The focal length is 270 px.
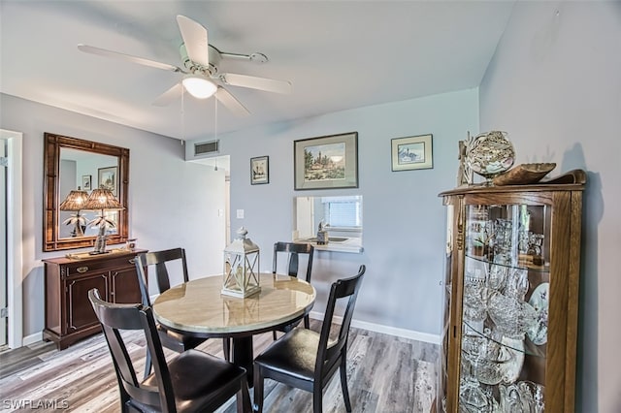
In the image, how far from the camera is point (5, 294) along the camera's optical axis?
2.63 metres

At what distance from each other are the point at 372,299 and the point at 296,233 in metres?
1.20

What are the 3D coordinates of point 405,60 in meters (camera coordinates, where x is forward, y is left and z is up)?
(2.02, -0.71, 1.10)

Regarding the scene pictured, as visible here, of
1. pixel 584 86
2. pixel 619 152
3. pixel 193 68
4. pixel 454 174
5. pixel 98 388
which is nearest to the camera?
pixel 619 152

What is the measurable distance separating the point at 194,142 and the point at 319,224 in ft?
7.97

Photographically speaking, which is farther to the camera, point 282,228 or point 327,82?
point 282,228

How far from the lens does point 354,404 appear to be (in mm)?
1846

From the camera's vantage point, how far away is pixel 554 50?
1062 mm

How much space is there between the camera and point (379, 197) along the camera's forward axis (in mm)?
2912

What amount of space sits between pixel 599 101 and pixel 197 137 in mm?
4385

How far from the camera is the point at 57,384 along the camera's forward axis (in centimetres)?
205

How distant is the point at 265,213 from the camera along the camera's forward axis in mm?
3629

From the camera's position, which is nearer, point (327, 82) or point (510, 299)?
point (510, 299)

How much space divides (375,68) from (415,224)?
1527mm

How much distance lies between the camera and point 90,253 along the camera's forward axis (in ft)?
9.55

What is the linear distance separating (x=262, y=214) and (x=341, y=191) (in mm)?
1177

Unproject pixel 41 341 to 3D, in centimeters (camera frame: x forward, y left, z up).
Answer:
(272, 273, -137)

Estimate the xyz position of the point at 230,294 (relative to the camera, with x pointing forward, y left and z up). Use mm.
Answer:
(1727, 516, -566)

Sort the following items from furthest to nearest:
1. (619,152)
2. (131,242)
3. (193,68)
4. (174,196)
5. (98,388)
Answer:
(174,196) → (131,242) → (98,388) → (193,68) → (619,152)

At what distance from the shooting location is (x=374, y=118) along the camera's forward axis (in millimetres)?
2939

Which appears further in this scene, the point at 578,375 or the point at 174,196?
the point at 174,196

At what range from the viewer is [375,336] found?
282 cm

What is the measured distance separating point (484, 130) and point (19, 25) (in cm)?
335
